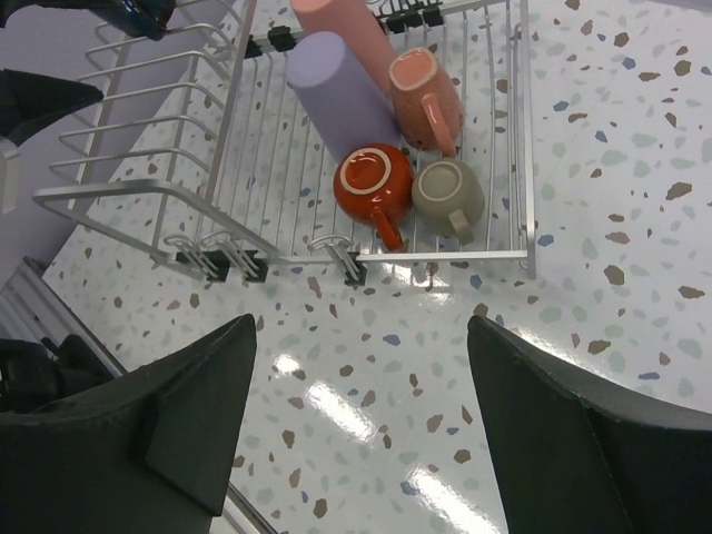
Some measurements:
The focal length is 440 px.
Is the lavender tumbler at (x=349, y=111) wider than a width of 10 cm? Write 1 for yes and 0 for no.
0

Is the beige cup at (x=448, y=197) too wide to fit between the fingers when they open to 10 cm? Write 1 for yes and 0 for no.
0

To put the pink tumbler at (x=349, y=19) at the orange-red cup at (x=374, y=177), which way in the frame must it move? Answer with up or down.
down

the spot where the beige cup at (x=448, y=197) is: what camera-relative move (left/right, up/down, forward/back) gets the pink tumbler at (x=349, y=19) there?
right by 8.9 cm, down by 18.1 cm, back by 3.7 cm

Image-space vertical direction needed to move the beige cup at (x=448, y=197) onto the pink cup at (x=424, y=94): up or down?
up

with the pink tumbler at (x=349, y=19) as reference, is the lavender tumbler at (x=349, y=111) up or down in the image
down

